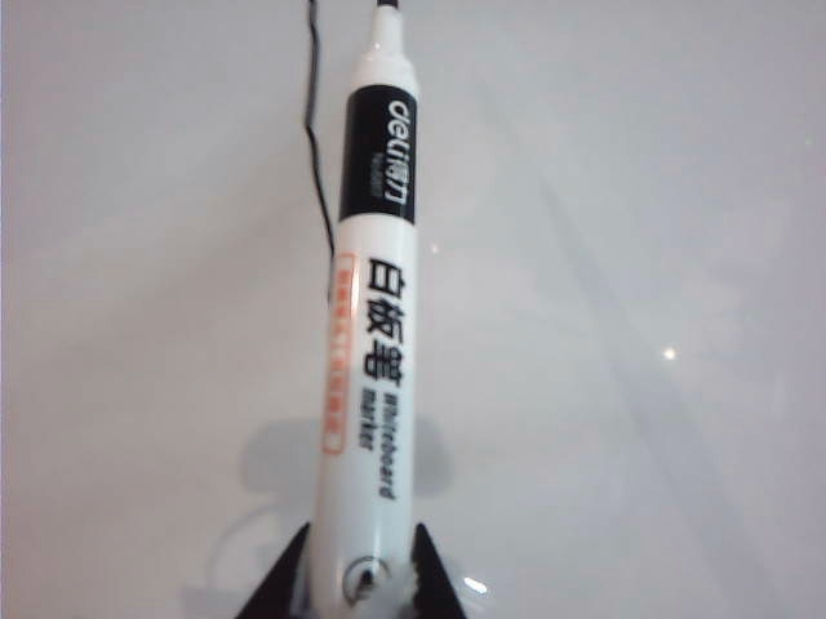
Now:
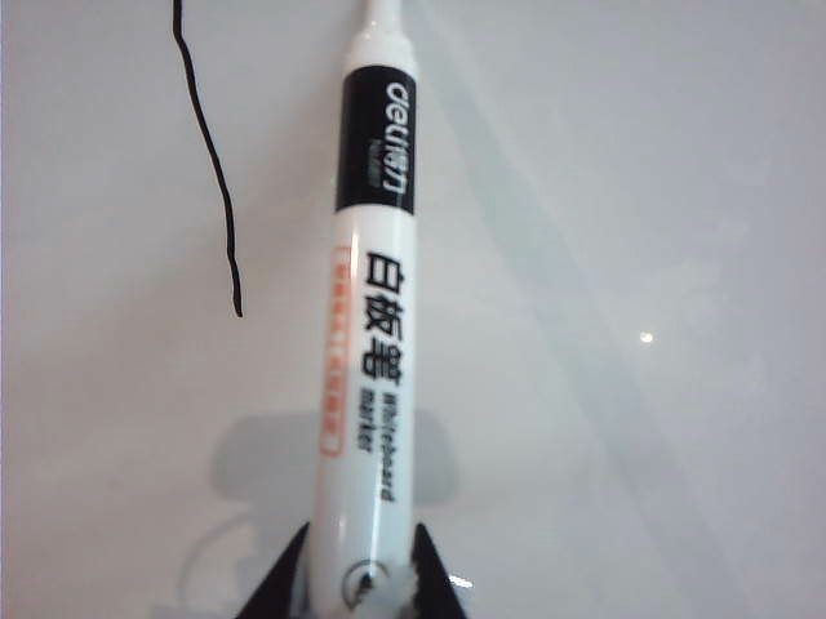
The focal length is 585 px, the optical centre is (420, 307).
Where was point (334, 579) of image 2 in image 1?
moved
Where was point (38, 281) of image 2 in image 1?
[154, 312]
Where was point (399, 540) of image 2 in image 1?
on the gripper
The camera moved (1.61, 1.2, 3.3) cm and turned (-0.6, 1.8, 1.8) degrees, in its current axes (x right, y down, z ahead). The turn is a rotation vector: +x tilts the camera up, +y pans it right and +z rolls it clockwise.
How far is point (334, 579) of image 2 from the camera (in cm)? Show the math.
Match in image 1: it moved, so can't triangulate
Depth by eye ≈ 8.0 cm
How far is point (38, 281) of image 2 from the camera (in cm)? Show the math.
Match in image 1: (154, 312)
Lens distortion: small
With the camera's turn undone = (154, 312) rotated by (0.6, -1.8, -1.8) degrees = (132, 315)
Disparity in x = 132 - 38 = 94 px
Pixels from centre = 132 - 420 = -288 px
Depth = (focal length × move right - pixels from centre × move ahead) / disparity = (585 × 1.61 - (-288) × 3.3) / 94 = (941.85 - (-950.4)) / 94 = 1892.25 / 94 = 20.1 cm
